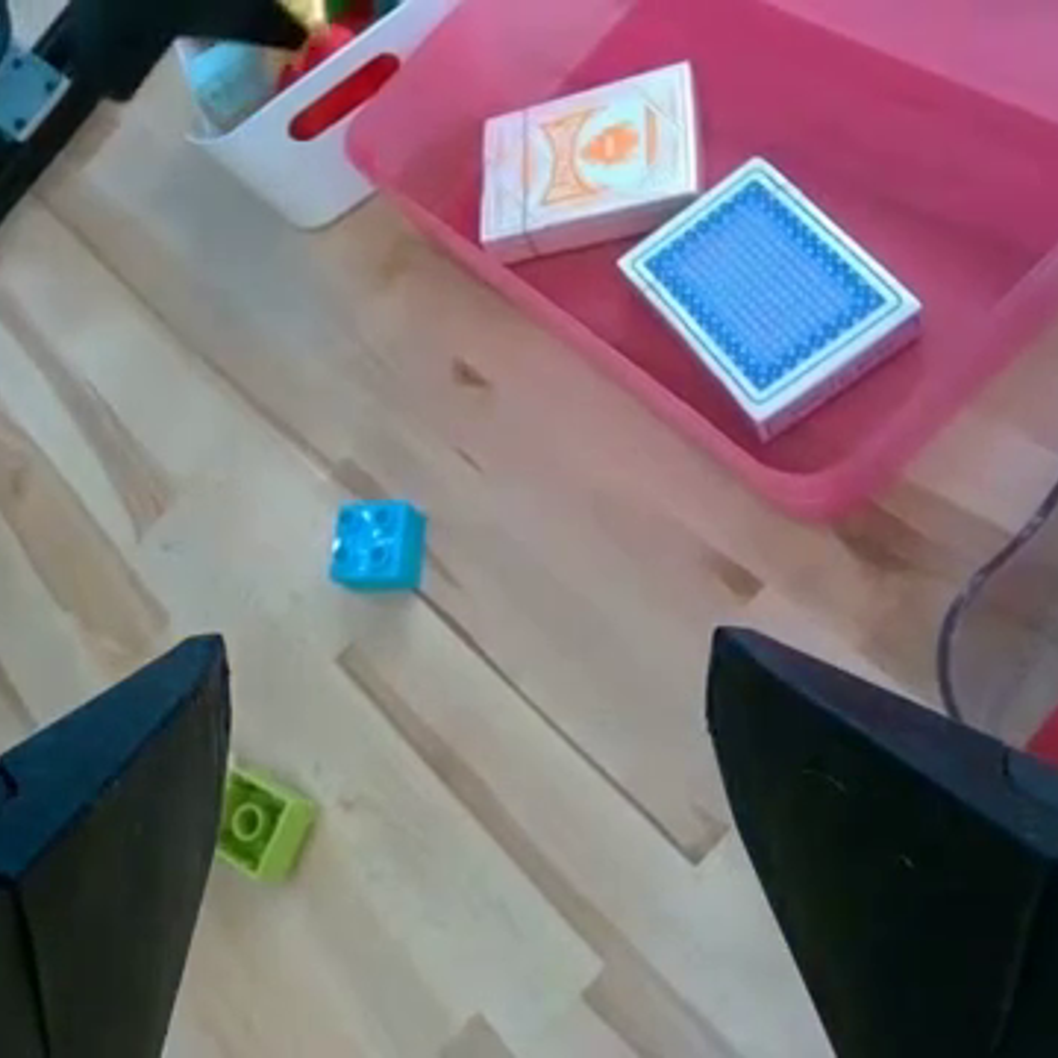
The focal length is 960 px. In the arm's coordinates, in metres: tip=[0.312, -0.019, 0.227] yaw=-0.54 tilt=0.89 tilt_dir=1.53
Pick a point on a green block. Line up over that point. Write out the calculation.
Green block: pixel (268, 812)
Where the gripper would land: (814, 830)
Offset right in the image: about -0.192 m
Offset up in the image: about 0.011 m
Image right, in the arm's axes = (cos(yaw), sin(yaw)) = (cos(-0.54), sin(-0.54)) = (0.858, -0.514)
Image up, in the arm's axes = (-sin(yaw), cos(yaw)) = (0.514, 0.858)
Move = offset right * image right + offset up * image up = -0.192 * (0.858, -0.514) + 0.011 * (0.514, 0.858) = (-0.159, 0.108) m
New position = tip + move = (0.312, -0.019) + (-0.159, 0.108) = (0.153, 0.089) m
Distance to move = sqrt((-0.159)^2 + 0.108^2) = 0.192 m
Lined up already (within 0.02 m)? 0.192 >= 0.02, so no
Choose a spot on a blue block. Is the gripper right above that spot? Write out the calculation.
Blue block: pixel (380, 545)
Where the gripper would land: (814, 830)
Offset right in the image: about -0.143 m
Offset up in the image: about 0.112 m
Image right, in the arm's axes = (cos(yaw), sin(yaw)) = (cos(-0.54), sin(-0.54)) = (0.858, -0.514)
Image up, in the arm's axes = (-sin(yaw), cos(yaw)) = (0.514, 0.858)
Move = offset right * image right + offset up * image up = -0.143 * (0.858, -0.514) + 0.112 * (0.514, 0.858) = (-0.065, 0.170) m
New position = tip + move = (0.312, -0.019) + (-0.065, 0.170) = (0.247, 0.151) m
Distance to move = sqrt((-0.065)^2 + 0.170^2) = 0.182 m
Lined up (within 0.02 m)? 0.182 >= 0.02, so no
